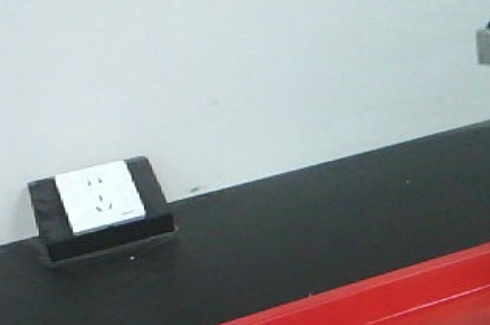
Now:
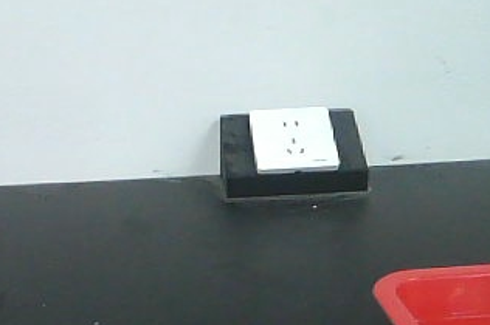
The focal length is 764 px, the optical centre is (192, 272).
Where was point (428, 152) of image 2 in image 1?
[220, 179]
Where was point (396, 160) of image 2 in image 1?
[194, 191]
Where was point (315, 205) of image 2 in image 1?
[132, 256]
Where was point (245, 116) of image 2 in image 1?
[51, 180]
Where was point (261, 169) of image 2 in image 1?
[77, 231]
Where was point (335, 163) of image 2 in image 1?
[141, 212]
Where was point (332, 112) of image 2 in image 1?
[129, 163]
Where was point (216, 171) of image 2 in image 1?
[34, 234]
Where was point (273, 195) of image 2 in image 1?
[93, 252]
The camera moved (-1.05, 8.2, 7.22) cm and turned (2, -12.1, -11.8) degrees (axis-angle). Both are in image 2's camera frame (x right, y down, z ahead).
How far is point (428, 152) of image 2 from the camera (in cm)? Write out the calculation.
Same point in image 1: (220, 179)
Lens distortion: small
Without the rotation = (220, 179) rotated by (-2, 12.1, 11.8) degrees = (400, 228)
Parallax in y = 228 - 152 = 76 px
Pixels from centre = 228 - 272 = -44 px
Depth = (focal length · move down - pixels from centre · move ahead) / parallax = (764 · 8.2 - (-44) · 7.22) / 76 = (6264.8 - (-317.68)) / 76 = 6582.48 / 76 = 86.6 cm
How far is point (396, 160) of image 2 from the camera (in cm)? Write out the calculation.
Same point in image 1: (194, 191)
Lens distortion: small
Without the rotation = (194, 191) rotated by (-2, 12.1, 11.8) degrees = (371, 235)
Parallax in y = 235 - 160 = 75 px
Pixels from centre = 235 - 272 = -37 px
Depth = (focal length · move down - pixels from centre · move ahead) / parallax = (764 · 8.2 - (-37) · 7.22) / 75 = (6264.8 - (-267.14)) / 75 = 6531.94 / 75 = 87.1 cm
